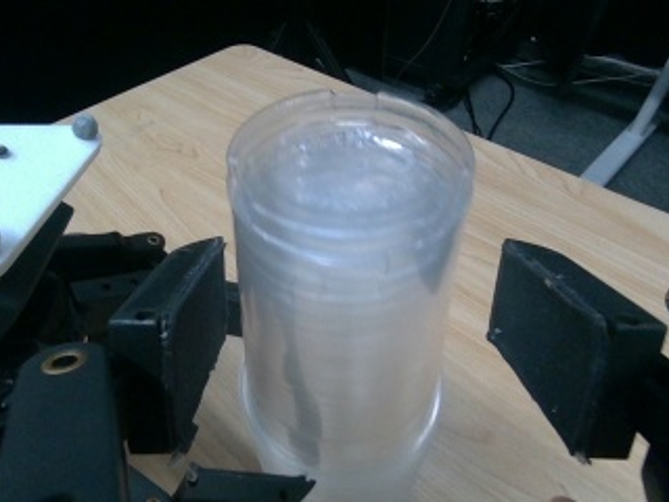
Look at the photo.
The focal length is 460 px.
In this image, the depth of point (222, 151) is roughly 16.5 in.
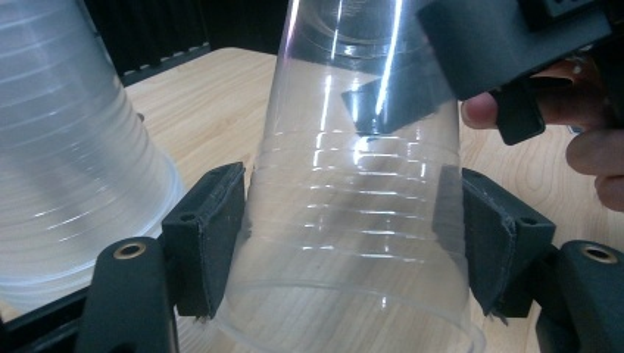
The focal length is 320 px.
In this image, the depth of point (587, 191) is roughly 9.5 in.
